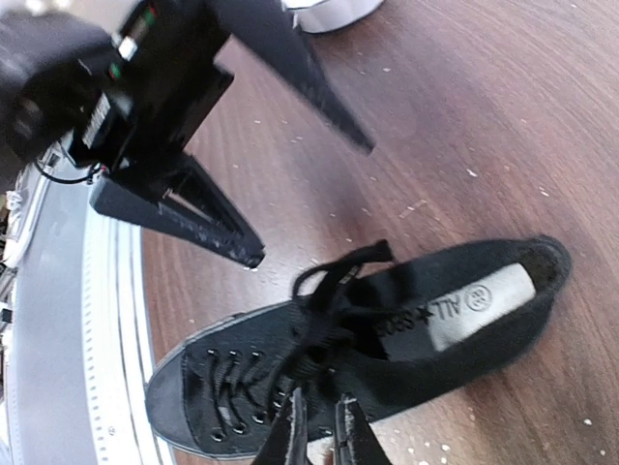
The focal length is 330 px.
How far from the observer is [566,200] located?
0.152m

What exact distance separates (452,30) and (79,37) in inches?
10.82

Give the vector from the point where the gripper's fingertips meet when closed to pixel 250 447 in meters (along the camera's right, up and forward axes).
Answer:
(-0.035, -0.060, 0.053)

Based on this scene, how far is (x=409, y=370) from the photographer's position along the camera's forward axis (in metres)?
0.113

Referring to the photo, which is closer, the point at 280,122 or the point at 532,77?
the point at 532,77

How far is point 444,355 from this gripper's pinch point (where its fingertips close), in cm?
4.9

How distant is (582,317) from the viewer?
0.128 meters

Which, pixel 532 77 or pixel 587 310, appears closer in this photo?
pixel 587 310

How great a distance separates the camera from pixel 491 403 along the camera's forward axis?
13.6 cm

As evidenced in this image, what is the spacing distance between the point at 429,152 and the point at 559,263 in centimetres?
13.3

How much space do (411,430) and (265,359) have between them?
8.8 centimetres

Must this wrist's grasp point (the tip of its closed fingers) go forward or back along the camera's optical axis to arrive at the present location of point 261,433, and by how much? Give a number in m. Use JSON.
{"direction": "forward", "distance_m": 0.050}

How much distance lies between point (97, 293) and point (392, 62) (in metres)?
0.391

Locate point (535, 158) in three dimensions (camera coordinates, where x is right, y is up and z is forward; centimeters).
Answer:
(13.7, 4.5, 16.9)

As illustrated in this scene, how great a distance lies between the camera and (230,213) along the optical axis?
5.96 inches

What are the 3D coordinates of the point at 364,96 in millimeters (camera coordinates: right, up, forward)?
(40, 108, 248)

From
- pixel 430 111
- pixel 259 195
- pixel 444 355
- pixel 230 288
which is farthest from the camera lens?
pixel 259 195

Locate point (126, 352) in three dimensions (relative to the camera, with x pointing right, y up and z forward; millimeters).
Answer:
(-182, -117, 267)

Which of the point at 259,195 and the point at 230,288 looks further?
the point at 259,195

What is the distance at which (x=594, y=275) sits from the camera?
132mm

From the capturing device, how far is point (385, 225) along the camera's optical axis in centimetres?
20.0

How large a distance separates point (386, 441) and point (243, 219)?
141 millimetres

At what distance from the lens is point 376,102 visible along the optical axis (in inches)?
9.43

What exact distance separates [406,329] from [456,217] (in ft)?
0.240

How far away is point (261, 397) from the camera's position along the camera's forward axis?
14.3cm

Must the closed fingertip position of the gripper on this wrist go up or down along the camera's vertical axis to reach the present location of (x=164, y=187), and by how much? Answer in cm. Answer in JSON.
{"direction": "up", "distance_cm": 7.5}

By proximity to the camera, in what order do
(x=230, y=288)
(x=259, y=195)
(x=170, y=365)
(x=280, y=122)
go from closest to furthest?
(x=170, y=365) < (x=230, y=288) < (x=259, y=195) < (x=280, y=122)
